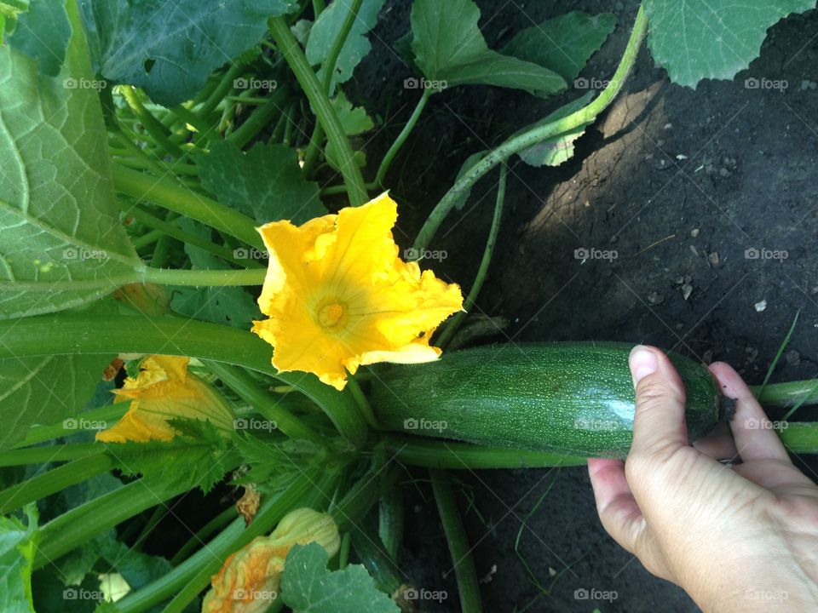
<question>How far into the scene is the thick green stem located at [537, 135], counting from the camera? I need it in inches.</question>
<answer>It's roughly 26.5 inches from the lens.</answer>
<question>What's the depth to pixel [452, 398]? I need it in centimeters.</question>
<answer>The depth is 65.6 centimeters.</answer>
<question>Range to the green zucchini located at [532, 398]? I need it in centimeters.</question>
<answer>Close to 62.6 centimeters.</answer>
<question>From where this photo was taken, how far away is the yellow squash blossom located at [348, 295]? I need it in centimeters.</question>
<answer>It's about 55.2 centimeters away.</answer>
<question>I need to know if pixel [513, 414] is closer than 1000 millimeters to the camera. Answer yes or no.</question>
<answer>yes</answer>
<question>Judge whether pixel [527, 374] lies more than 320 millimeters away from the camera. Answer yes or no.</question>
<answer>yes</answer>
